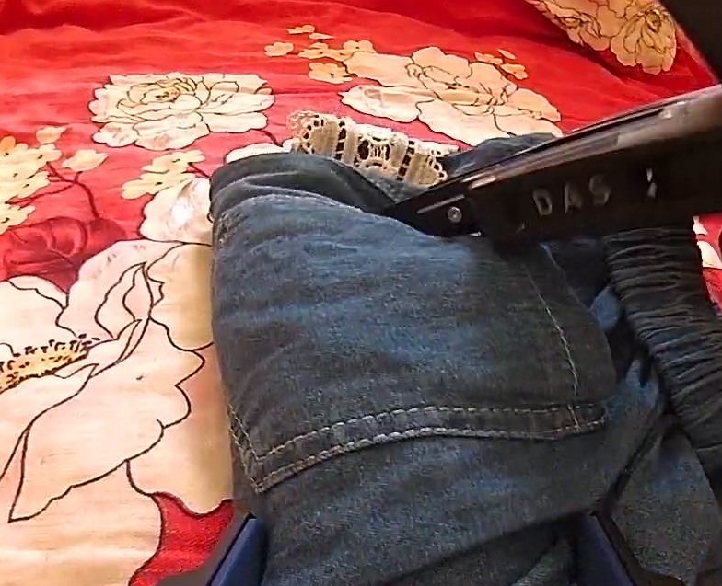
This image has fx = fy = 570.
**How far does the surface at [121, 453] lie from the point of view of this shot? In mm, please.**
134

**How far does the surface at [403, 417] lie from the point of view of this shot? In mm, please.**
114

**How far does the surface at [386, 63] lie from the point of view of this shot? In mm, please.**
404

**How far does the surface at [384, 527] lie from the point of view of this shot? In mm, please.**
101

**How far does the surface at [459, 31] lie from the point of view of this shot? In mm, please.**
509

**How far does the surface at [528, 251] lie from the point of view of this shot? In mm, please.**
148

